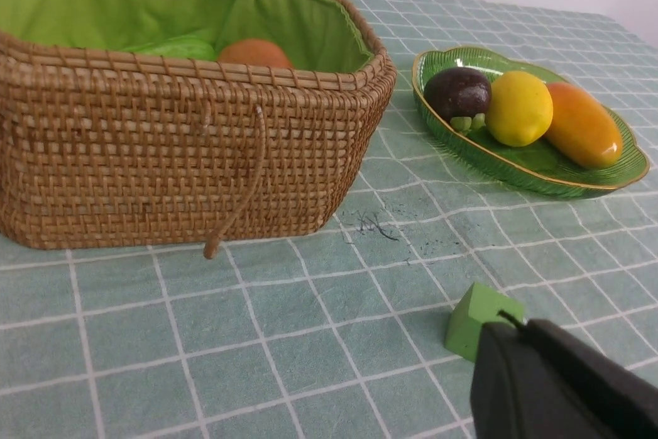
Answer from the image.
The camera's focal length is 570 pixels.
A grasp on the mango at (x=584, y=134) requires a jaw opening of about 7.9 centimetres.
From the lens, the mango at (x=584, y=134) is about 54.9 centimetres away.
